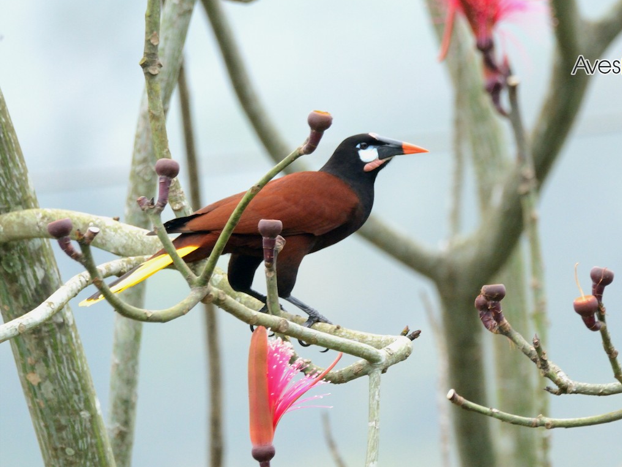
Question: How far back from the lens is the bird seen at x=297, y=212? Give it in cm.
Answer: approx. 155.3 cm

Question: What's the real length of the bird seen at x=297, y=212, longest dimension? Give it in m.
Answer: approx. 0.463 m

